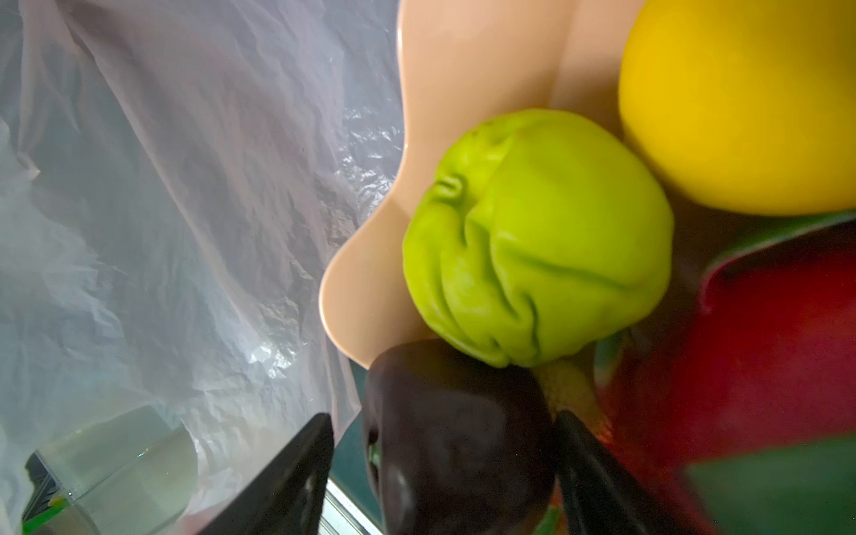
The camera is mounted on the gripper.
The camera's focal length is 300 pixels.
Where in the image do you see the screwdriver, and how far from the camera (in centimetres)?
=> I don't see any screwdriver in this image.
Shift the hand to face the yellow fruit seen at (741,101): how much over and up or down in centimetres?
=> 5.0 centimetres right / 8.7 centimetres up
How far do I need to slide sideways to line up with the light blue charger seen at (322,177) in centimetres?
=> I can't tell, because I don't see any light blue charger.
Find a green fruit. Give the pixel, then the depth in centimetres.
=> (542,241), 6.5 centimetres
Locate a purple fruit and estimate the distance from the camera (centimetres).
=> (454,454), 7.2 centimetres
